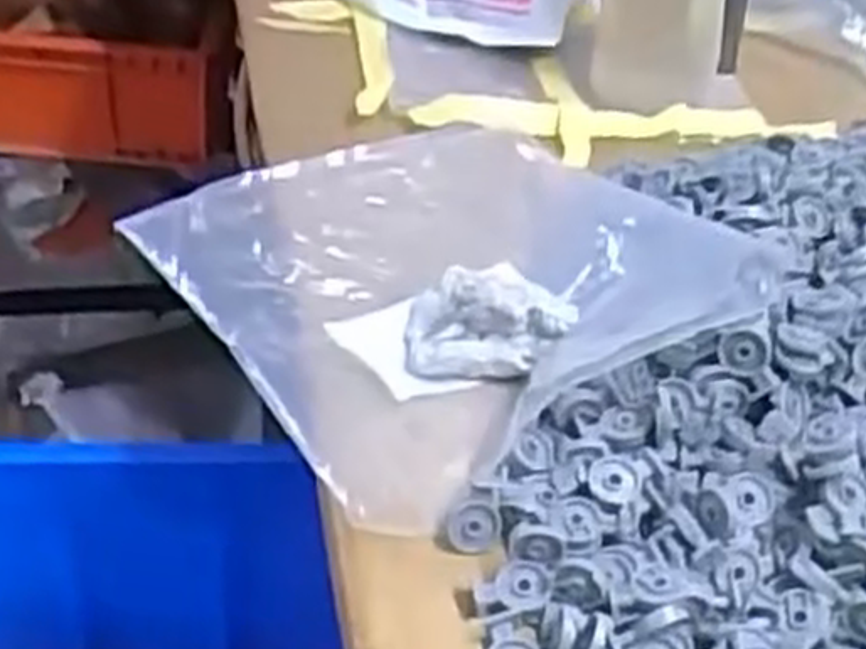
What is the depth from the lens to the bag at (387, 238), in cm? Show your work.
Opposite edges: (352, 522), (769, 245)
Real span parallel to the image plane ≈ 21.0 cm
Span in pixels = √((769 − 352)² + (522 − 245)²) = 501 px
Focal length ≈ 1280 px
Distance = focal length × real span ÷ span in pixels = 1280 × 21.0 ÷ 501 = 53.7 cm
